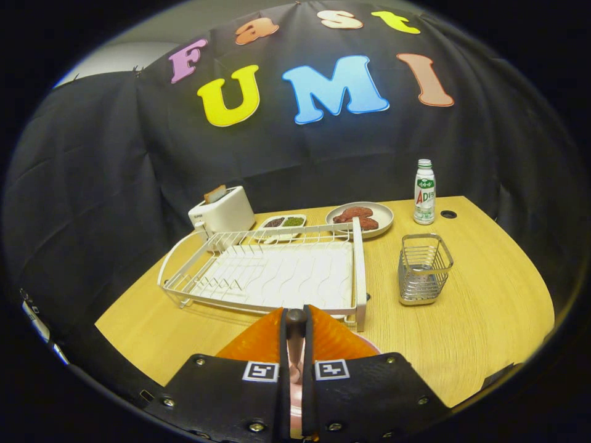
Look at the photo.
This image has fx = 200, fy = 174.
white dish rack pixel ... column 273, row 270
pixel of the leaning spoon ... no leaning spoon in view
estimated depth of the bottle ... 42.1 centimetres
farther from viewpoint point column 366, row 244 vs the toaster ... the toaster
